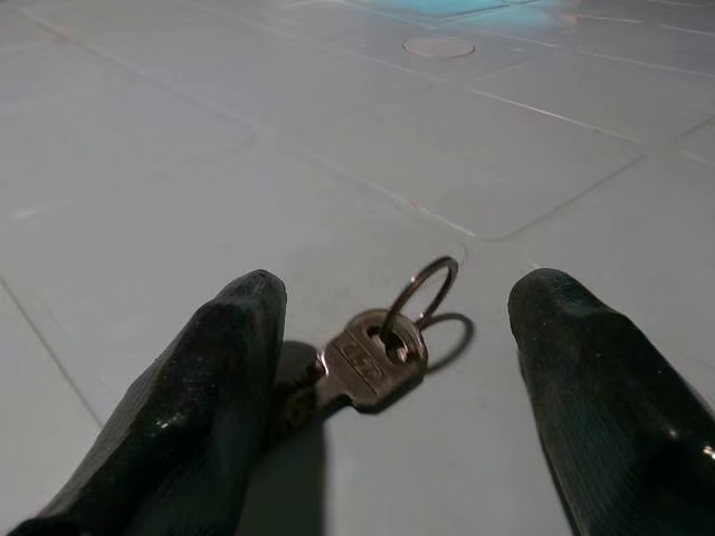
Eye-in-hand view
- What's the depth of the spot at 313,176 in this frame?
- 17.5 cm.
- What's the depth of the keys located at 374,359 in this frame?
- 10.5 cm.
- What's the depth of the spot at 431,193 in this frame?
- 16.7 cm.
- What's the depth of the spot at 606,325 in this frame?
- 7.1 cm.
